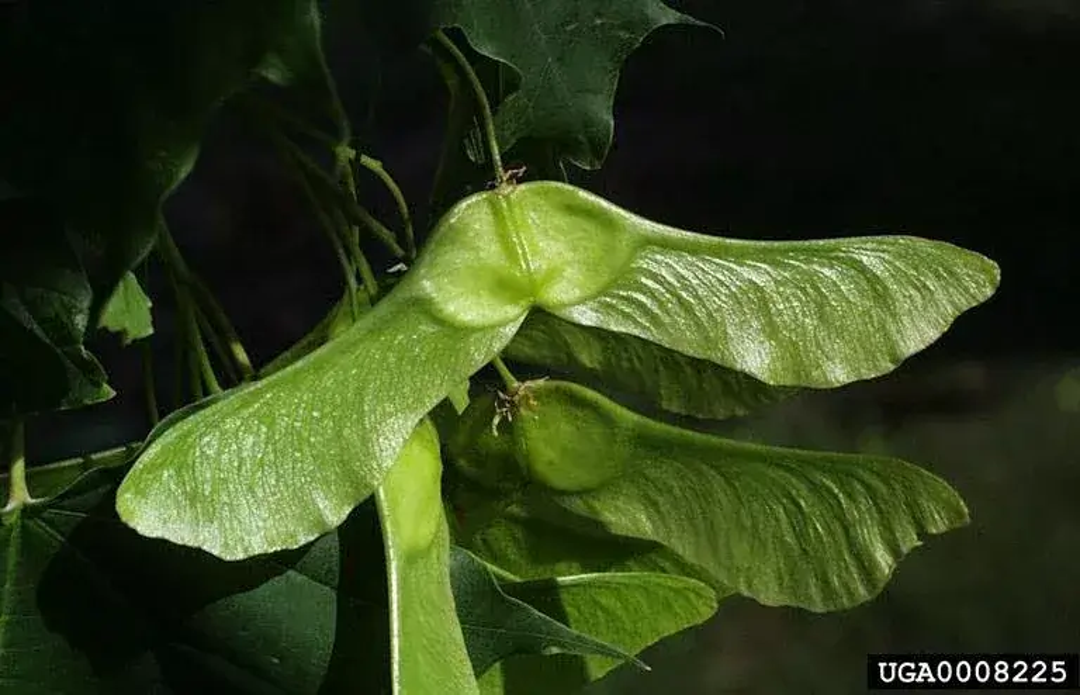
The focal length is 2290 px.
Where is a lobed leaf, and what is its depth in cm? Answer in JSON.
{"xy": [128, 311], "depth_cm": 21.3}
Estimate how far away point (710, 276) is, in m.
0.192
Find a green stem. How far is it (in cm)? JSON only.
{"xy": [187, 317], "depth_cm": 20.8}
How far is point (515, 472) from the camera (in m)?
0.208
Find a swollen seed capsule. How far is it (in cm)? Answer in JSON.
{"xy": [567, 436], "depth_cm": 20.6}
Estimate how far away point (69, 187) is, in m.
0.183
